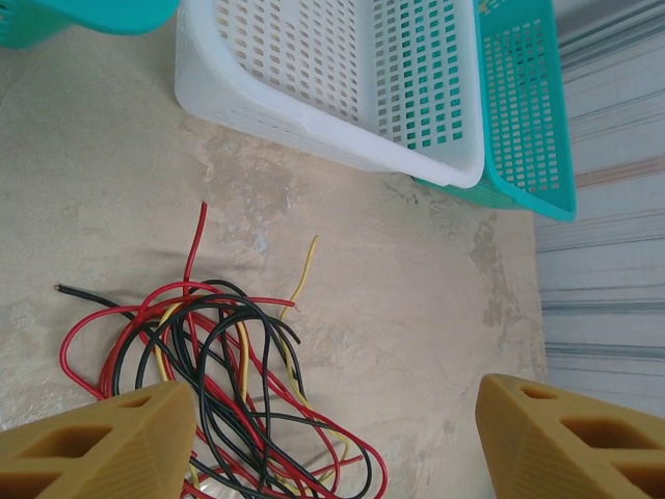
Q: please estimate depth for the point at (501, 259)
Answer in m. No need to be exact. Answer in JSON.
A: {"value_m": 0.59}
Q: distance camera the point at (27, 110)
Answer in m. No need to be exact. Answer in JSON.
A: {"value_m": 0.21}
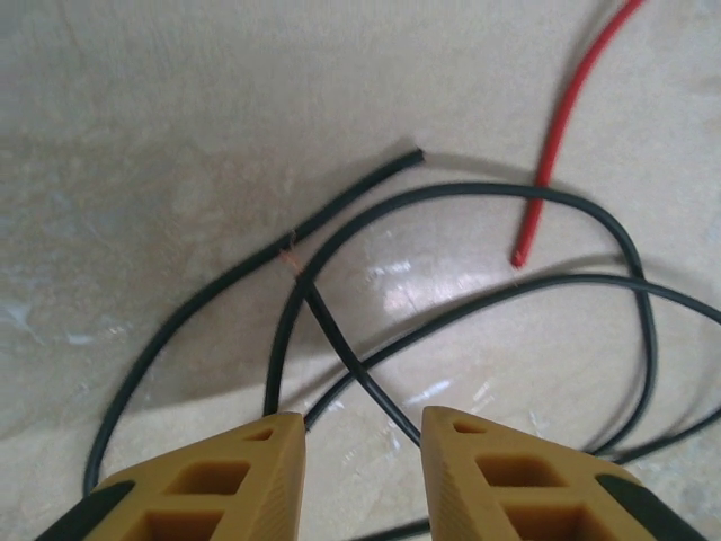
Q: please estimate depth for the point at (126, 45)
Answer in m. No need to be exact. Answer in JSON.
A: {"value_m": 0.08}
Q: distance camera the point at (452, 23)
Answer in m. No need to be exact. Answer in JSON.
A: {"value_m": 0.09}
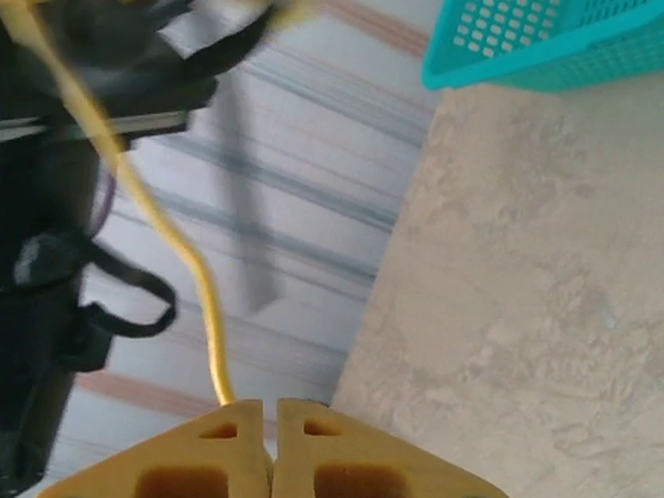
Q: please estimate depth for the point at (652, 497)
Answer in m. No need to be exact. Answer in JSON.
A: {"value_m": 0.34}
Q: distance camera the point at (283, 67)
Answer in m. No need to be exact. Answer in JSON.
A: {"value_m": 0.71}
